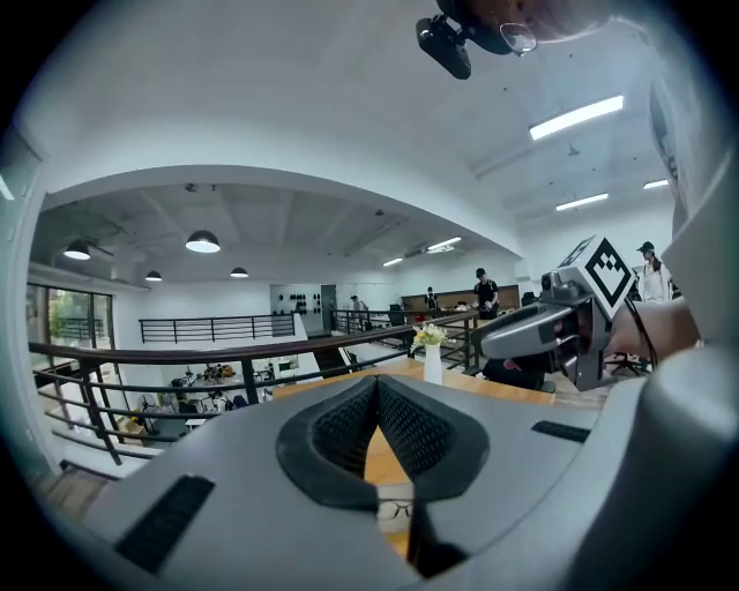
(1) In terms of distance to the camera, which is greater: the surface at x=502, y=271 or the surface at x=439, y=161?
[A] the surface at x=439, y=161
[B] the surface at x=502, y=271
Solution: B
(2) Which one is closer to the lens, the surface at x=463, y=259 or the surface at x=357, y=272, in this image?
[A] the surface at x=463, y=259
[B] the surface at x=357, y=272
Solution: A
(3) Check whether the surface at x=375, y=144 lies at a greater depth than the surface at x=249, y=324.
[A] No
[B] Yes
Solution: A
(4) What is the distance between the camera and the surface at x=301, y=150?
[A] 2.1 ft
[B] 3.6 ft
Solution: B
